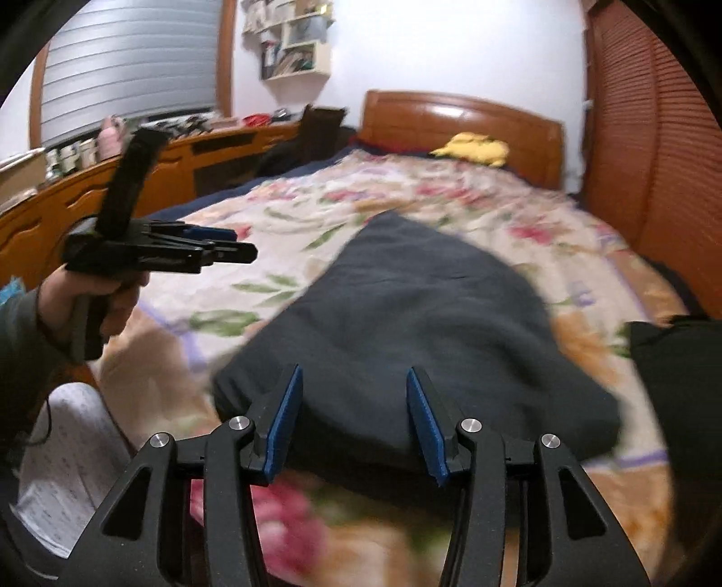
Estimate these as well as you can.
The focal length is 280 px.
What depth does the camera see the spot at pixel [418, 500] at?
14.0 centimetres

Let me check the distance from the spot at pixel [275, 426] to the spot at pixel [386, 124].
211.7 centimetres

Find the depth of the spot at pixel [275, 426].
7.6 centimetres

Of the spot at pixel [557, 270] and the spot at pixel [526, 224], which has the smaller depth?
the spot at pixel [557, 270]

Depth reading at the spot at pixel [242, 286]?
37.8 centimetres

